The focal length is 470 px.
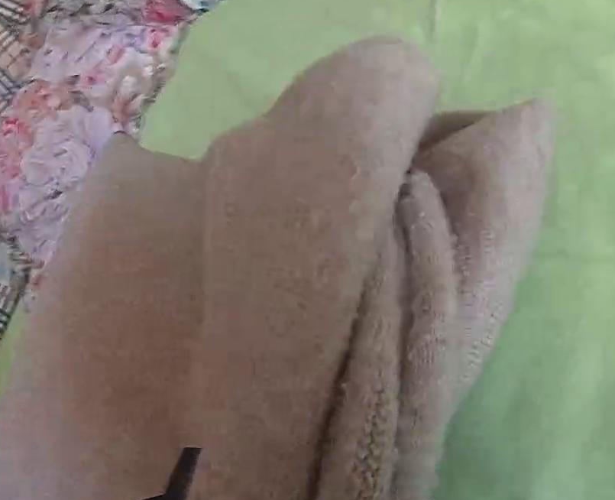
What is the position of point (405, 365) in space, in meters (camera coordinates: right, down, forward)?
(0.019, 0.022, 0.087)

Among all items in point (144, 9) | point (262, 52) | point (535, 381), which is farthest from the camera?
point (144, 9)

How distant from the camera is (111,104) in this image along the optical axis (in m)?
0.555

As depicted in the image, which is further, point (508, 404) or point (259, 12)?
point (259, 12)

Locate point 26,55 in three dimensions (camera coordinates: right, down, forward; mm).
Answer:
(-416, -322, 585)

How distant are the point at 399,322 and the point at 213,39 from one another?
47.2 centimetres

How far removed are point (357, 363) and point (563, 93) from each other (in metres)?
0.156

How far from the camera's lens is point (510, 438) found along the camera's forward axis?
0.111 meters

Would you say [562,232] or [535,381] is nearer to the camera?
[535,381]

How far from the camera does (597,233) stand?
5.12 inches

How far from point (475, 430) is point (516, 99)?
0.140 meters

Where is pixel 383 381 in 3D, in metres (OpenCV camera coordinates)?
(0.014, 0.024, 0.084)

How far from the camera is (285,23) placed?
14.60 inches

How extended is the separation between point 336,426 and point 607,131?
5.88 inches

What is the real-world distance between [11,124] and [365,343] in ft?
2.171

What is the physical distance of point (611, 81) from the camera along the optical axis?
0.511 feet

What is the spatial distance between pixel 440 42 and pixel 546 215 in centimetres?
14.0

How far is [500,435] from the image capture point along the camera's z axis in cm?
11.3

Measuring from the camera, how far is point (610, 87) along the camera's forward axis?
15.5 cm

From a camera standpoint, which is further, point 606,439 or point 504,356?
point 504,356

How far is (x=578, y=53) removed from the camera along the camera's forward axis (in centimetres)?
17.2

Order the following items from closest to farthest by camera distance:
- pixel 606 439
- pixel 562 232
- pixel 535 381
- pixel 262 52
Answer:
pixel 606 439 < pixel 535 381 < pixel 562 232 < pixel 262 52

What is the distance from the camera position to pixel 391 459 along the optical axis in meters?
0.077
